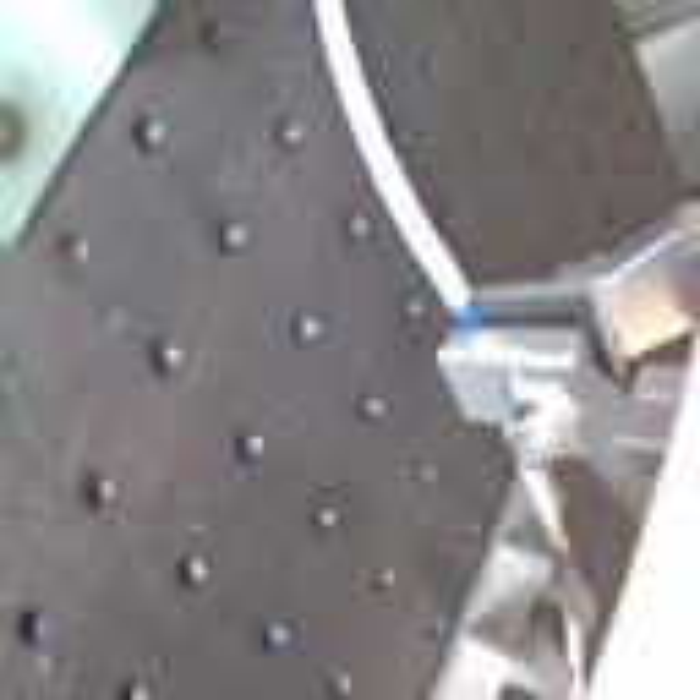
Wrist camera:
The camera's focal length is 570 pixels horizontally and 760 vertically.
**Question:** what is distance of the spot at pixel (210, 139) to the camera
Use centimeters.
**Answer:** 11.9 centimeters

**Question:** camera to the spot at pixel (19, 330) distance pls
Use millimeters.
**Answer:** 95 millimeters

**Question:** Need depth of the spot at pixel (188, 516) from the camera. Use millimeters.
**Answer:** 116 millimeters

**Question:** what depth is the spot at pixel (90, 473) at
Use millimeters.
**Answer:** 104 millimeters

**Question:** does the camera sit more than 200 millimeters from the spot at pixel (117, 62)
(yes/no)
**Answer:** no

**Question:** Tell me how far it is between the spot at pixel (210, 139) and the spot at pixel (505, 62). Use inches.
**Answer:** 4.5 inches

